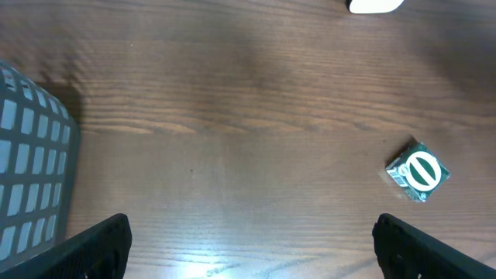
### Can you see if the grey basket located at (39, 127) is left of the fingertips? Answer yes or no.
yes

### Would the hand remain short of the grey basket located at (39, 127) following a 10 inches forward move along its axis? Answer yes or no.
no

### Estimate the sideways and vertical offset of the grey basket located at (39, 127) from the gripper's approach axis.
8.3 inches left, 1.0 inches down

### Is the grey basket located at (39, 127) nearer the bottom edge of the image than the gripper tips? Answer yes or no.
no

